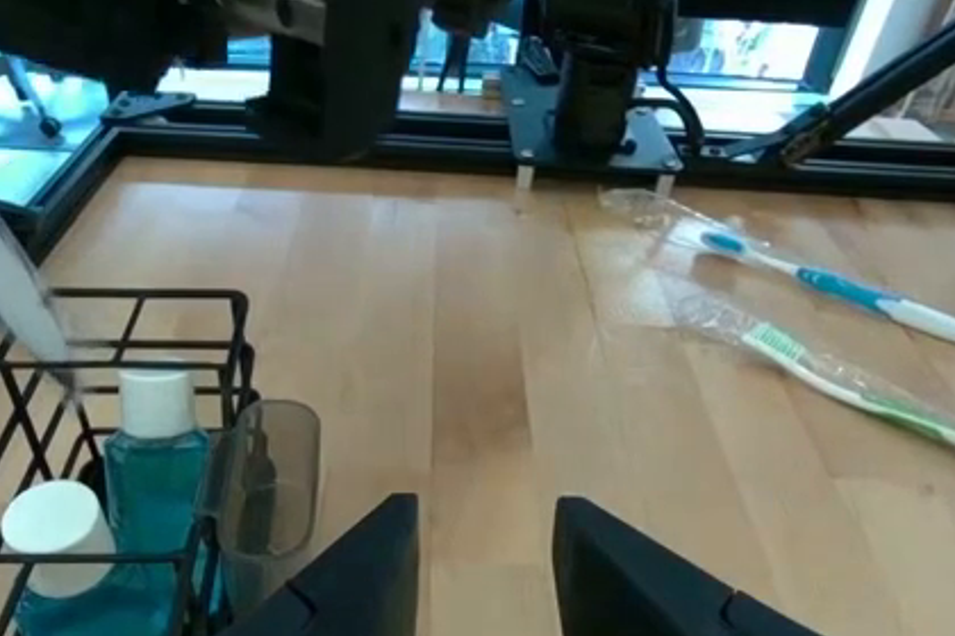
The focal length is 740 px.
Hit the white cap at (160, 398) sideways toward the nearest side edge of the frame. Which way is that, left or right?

left

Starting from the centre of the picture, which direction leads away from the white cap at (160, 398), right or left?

right

